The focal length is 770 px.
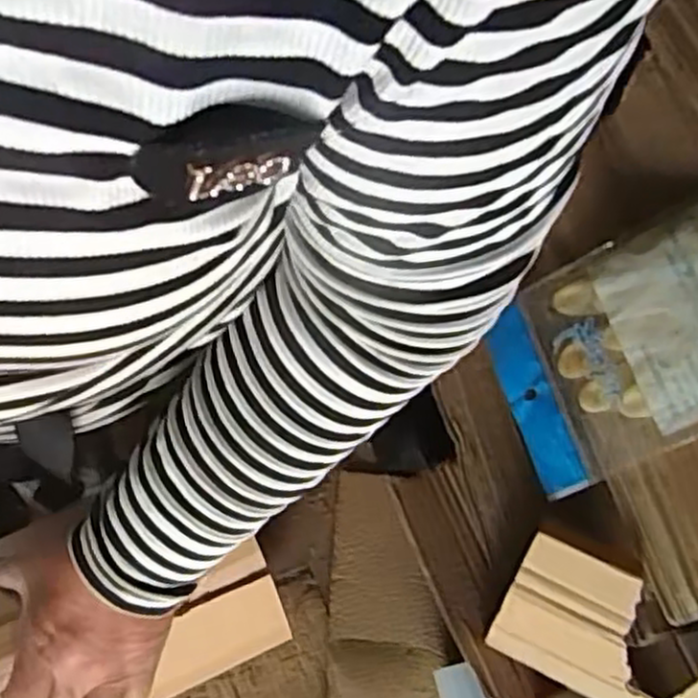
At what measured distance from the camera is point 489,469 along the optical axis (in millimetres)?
573

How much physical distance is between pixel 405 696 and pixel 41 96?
50.8 cm

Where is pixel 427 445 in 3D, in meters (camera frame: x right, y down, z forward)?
(0.075, 0.099, 0.754)

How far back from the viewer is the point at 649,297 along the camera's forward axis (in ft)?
1.596

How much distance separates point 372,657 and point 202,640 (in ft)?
0.468

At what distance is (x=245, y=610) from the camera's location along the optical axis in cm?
48.7

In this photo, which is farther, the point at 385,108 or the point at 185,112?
the point at 385,108

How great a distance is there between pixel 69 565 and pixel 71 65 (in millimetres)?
318

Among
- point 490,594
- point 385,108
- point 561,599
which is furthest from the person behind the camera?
point 490,594

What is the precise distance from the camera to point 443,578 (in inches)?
21.37

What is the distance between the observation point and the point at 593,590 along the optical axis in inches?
18.68

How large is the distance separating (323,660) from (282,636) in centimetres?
6.5

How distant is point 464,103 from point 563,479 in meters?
0.338

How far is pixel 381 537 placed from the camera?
60.4cm

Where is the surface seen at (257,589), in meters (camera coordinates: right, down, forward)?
(-0.060, 0.159, 0.484)

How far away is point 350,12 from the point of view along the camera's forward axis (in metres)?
0.164

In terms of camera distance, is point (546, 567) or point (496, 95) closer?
point (496, 95)

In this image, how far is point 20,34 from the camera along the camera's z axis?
15.4 centimetres

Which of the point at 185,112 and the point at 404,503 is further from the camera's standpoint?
the point at 404,503

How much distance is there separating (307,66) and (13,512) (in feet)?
3.662

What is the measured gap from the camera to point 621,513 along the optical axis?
49.2 cm

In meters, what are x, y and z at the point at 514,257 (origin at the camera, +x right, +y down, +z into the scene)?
(0.061, -0.032, 0.302)

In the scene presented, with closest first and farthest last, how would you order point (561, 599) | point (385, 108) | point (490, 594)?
point (385, 108)
point (561, 599)
point (490, 594)
